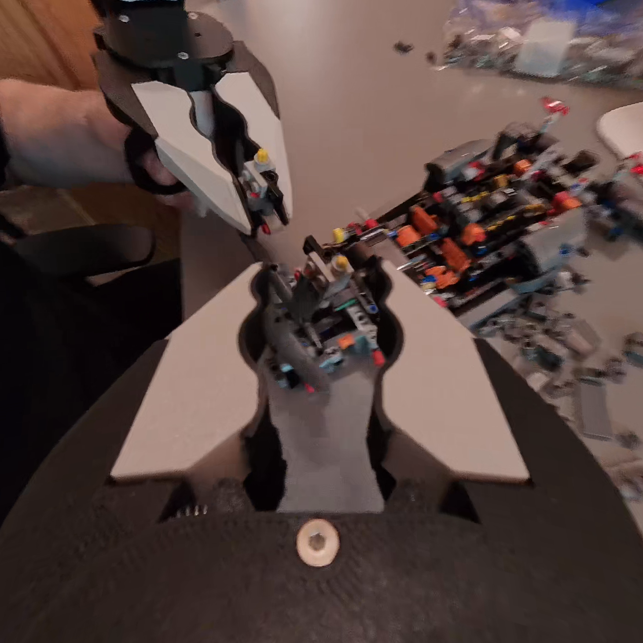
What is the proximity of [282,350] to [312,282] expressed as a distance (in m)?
0.062

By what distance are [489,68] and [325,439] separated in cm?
41.3

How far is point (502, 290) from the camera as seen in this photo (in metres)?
0.249

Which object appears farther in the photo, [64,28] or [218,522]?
[64,28]

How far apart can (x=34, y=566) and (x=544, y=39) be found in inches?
19.34

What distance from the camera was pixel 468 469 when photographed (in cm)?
6.5

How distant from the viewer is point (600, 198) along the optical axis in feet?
0.809

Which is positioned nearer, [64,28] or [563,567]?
[563,567]

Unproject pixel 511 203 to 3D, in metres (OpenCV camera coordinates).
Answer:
(0.138, -0.087, 0.252)

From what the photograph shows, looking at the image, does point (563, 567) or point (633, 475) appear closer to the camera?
point (563, 567)

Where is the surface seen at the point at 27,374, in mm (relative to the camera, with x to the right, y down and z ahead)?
(-202, 35, 247)

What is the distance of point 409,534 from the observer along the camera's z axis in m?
0.053

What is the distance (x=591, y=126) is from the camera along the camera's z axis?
1.021 feet

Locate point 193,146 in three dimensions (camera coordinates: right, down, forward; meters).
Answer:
(-0.064, -0.088, 0.171)

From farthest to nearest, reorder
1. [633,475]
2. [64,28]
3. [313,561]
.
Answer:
[64,28] > [633,475] > [313,561]

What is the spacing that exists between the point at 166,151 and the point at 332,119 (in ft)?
0.810

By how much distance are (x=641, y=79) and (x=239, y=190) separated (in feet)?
1.338

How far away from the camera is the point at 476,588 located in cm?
4.8

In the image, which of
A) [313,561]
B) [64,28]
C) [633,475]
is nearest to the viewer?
[313,561]

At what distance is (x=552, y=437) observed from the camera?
0.070 meters

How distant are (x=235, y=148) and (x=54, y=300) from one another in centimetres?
21.3

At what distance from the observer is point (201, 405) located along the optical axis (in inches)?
2.97

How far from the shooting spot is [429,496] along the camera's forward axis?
0.219 feet
